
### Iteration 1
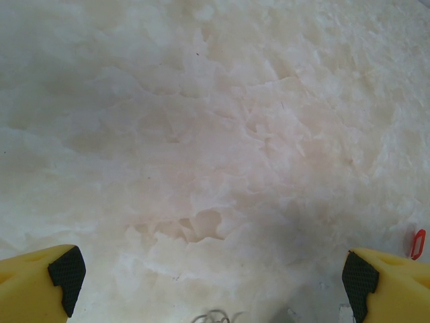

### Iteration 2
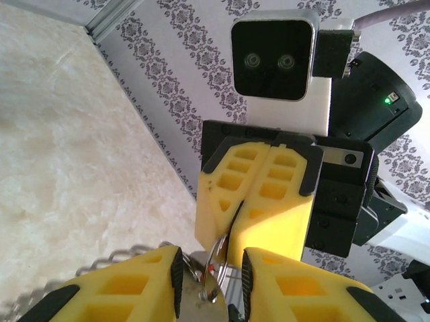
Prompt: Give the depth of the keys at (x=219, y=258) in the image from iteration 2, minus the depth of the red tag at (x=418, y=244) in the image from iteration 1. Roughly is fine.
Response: -27 cm

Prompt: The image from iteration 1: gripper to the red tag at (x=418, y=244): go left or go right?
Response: Right

